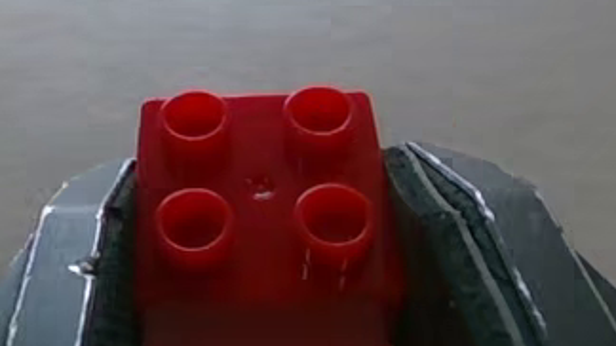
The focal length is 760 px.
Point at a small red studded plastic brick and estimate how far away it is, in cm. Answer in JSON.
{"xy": [265, 249], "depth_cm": 8.1}
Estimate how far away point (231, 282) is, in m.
0.079
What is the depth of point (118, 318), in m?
0.073
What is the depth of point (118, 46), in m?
0.213
